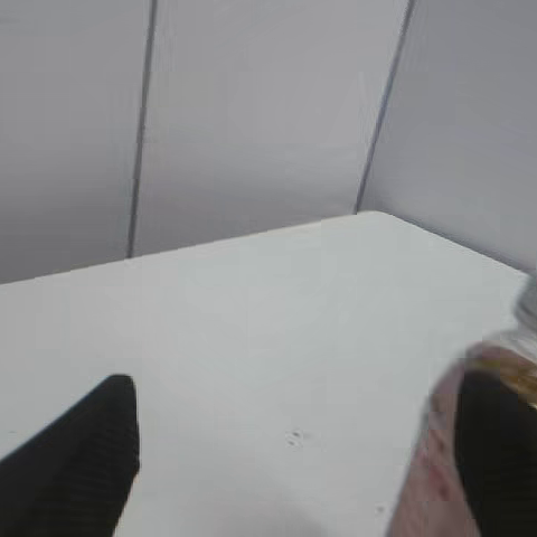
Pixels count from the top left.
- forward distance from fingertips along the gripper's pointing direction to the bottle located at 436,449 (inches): 2.0
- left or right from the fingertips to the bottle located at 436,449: right
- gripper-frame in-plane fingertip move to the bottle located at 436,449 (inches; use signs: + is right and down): 1.9, 2.1
